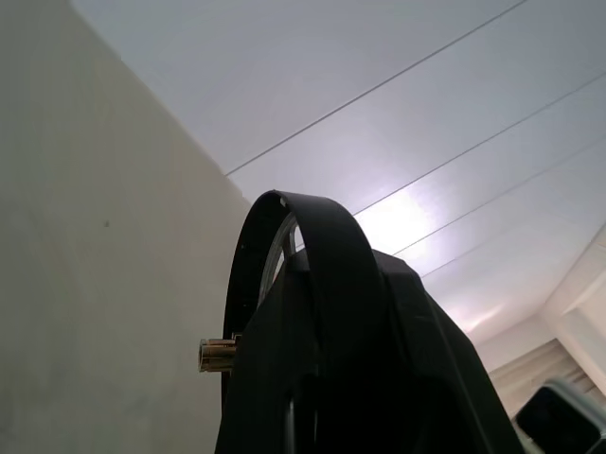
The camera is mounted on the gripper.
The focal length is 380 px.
the spot at x=406, y=276 distance from viewpoint (cm) ... 7
distant one of the spot at x=210, y=34, the spot at x=192, y=126 ... spot at x=192, y=126
the spot at x=152, y=441 camera distance (cm) ... 21
the spot at x=342, y=81 depth estimate (cm) ... 78
